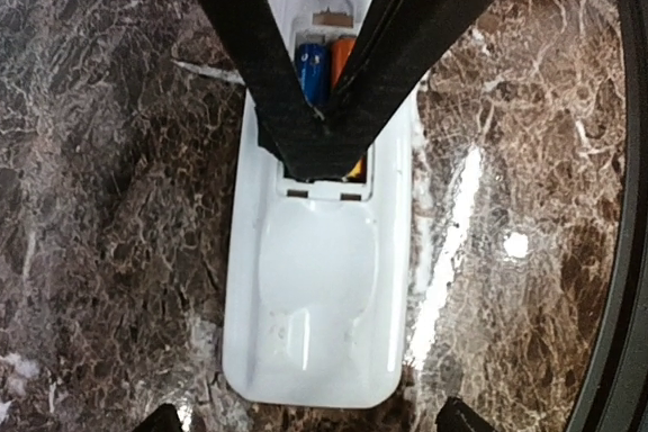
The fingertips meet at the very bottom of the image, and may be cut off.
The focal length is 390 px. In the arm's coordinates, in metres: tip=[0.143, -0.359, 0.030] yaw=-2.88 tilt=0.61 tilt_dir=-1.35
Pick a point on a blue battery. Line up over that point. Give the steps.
Blue battery: pixel (313, 60)
Going straight down, the gripper lands at: (309, 408)
Gap right in the image ≈ 0.002 m
Gap up in the image ≈ 0.100 m
Image right, in the arm's axes = (cos(yaw), sin(yaw)) = (cos(-2.88), sin(-2.88)) = (-0.966, -0.259)
Image up, in the arm's axes = (-sin(yaw), cos(yaw)) = (0.259, -0.966)
Move = gap right · image right + gap up · image up = 0.002 · (-0.966, -0.259) + 0.100 · (0.259, -0.966) = (0.024, -0.097) m
Target = tip + move = (0.143, -0.359) + (0.024, -0.097) = (0.167, -0.456) m
Length of the move = √(0.024² + (-0.097)²) = 0.100 m
Lined up before moving (within 0.02 m)? 0.100 ≥ 0.02, so no
